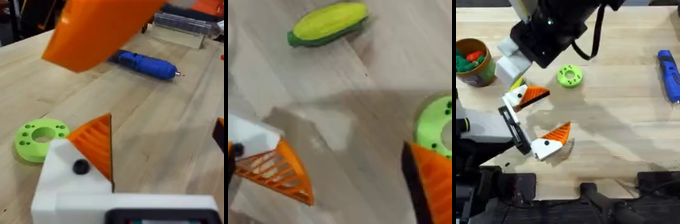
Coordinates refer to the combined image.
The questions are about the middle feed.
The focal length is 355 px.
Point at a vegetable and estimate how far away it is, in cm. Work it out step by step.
Position in the image: (330, 22)
Endpoints: (287, 40), (366, 9)
Apparent size = sqrt((366 - 287)**2 + (40 - 9)**2) = 85 px
Actual size ~ 9.5 cm
Depth = focal length * actual size / apparent size = 355 * 9.5 / 85 = 39.7 cm
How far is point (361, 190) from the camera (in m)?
0.433
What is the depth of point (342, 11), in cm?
39.1
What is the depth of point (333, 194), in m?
0.437
